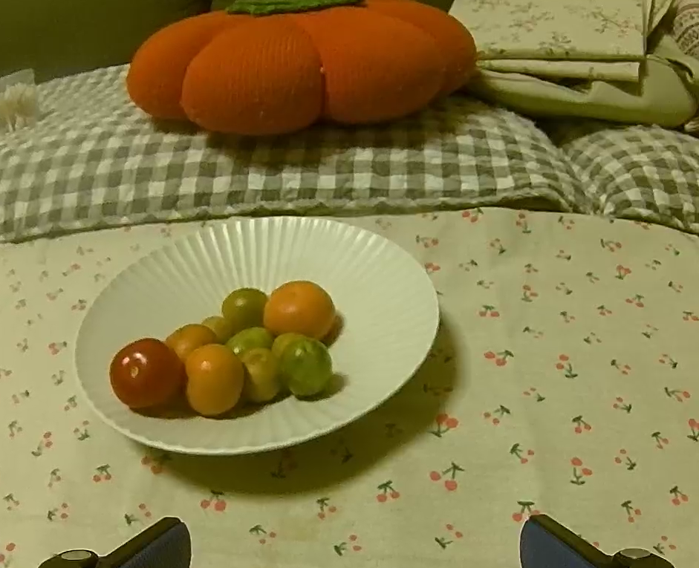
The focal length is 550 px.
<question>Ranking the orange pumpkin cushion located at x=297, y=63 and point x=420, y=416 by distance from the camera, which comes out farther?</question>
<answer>the orange pumpkin cushion located at x=297, y=63</answer>
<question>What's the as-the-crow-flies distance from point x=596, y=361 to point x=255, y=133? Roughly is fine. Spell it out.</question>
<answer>thirty-four centimetres</answer>
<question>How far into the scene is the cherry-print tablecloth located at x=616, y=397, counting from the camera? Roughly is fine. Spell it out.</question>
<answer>twenty-nine centimetres</answer>
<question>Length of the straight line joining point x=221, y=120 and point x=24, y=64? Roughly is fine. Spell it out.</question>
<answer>seventy-seven centimetres</answer>
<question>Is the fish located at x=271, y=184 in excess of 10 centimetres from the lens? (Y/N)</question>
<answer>not in the image</answer>
